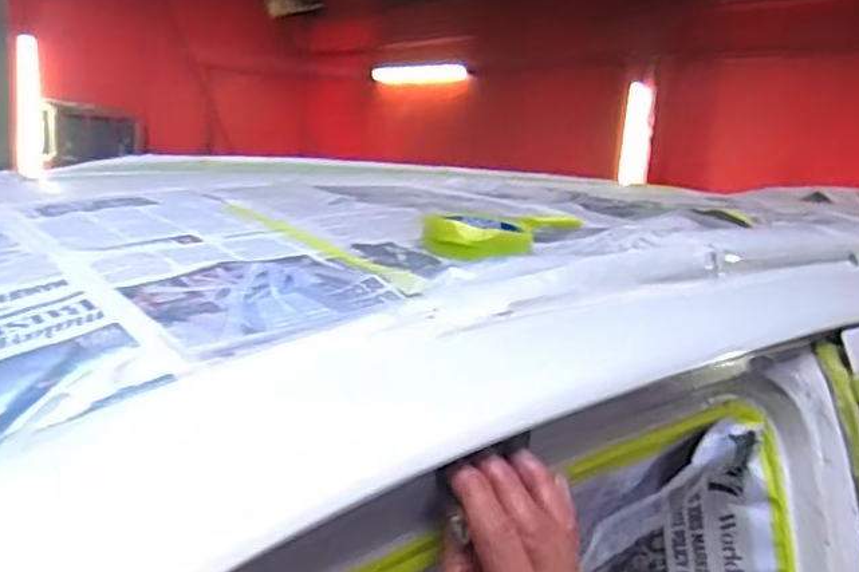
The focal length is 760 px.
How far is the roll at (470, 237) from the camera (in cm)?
65.0
